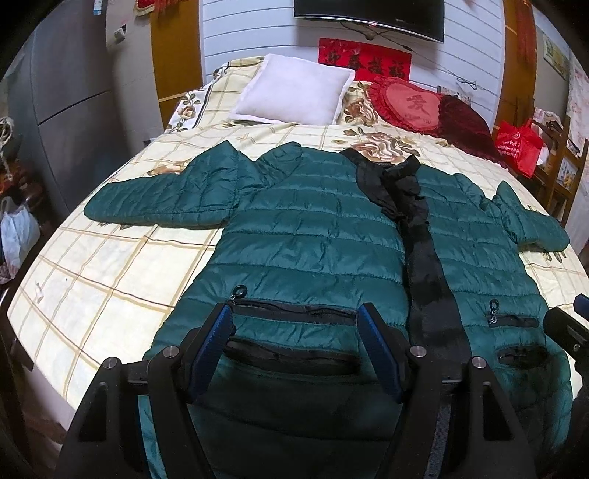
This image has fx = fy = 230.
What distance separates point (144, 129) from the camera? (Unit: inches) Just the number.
45.6

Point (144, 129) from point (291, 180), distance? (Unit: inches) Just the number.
59.3

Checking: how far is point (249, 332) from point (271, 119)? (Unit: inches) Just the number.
30.4

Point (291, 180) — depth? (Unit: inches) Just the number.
13.2

